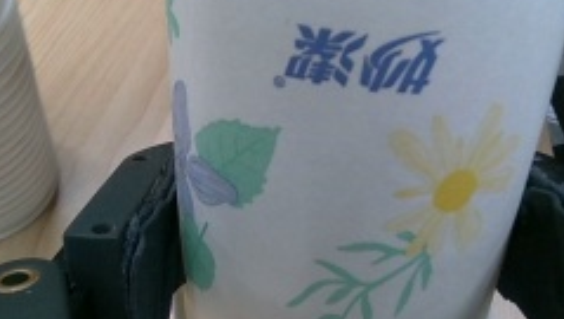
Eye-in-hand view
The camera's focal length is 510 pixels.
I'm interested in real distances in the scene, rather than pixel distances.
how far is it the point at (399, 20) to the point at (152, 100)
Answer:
244mm
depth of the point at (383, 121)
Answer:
61mm
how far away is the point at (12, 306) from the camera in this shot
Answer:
63mm
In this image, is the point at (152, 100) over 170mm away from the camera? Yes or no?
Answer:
yes
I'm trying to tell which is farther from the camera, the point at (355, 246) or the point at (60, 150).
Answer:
the point at (60, 150)
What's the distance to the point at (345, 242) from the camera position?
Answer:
70mm
